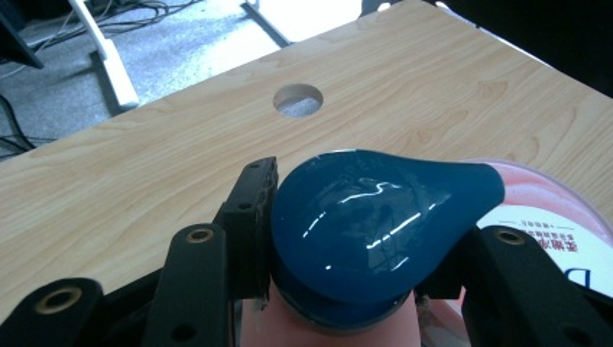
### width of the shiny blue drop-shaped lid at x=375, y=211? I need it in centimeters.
approx. 5 centimeters

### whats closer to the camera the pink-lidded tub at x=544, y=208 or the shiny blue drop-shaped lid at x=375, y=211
the shiny blue drop-shaped lid

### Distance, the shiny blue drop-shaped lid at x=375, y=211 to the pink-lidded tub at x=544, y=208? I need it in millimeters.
approx. 131 millimeters

